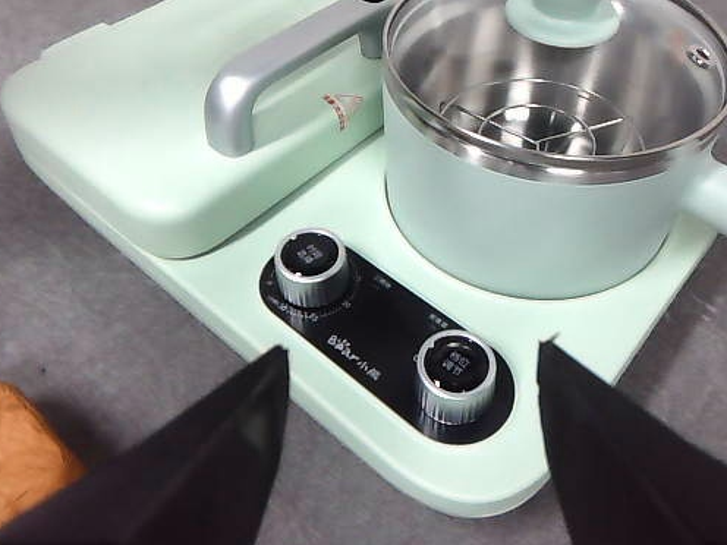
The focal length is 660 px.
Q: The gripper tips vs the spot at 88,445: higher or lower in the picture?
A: higher
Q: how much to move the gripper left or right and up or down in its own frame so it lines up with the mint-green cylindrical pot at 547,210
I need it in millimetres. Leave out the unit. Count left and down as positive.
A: [-54, 26]
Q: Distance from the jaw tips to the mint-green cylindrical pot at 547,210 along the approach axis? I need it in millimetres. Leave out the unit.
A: 145
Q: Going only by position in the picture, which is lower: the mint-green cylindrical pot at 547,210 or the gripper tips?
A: the gripper tips
